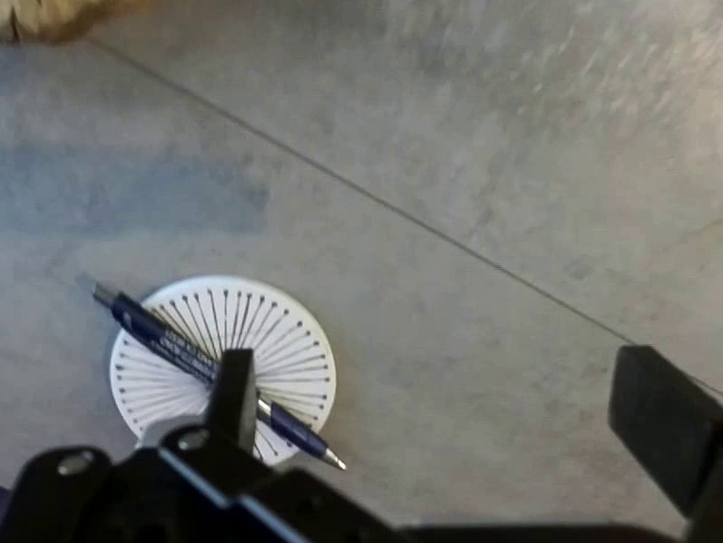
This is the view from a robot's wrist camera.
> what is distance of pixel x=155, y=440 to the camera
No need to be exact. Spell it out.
Three hundred fourteen millimetres.
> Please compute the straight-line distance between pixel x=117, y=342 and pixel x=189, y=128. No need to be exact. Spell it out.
One hundred three millimetres.
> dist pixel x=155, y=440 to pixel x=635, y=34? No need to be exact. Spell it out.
Two hundred seventy-three millimetres.
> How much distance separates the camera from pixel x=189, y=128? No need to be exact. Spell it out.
Two hundred seventy millimetres.
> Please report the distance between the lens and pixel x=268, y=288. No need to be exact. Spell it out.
Two hundred ninety-three millimetres.
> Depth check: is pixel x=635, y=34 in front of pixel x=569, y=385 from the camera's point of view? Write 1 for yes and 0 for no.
1
